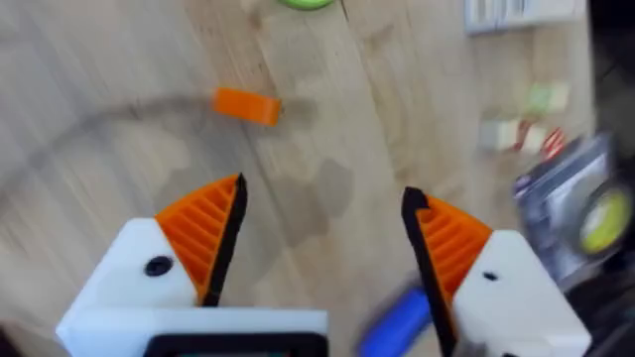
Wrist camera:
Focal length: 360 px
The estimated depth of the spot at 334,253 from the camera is 40.5 centimeters.
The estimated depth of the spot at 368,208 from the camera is 40.7 centimeters.
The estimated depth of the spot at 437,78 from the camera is 39.9 centimeters.
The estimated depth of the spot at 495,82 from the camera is 42.8 centimeters.
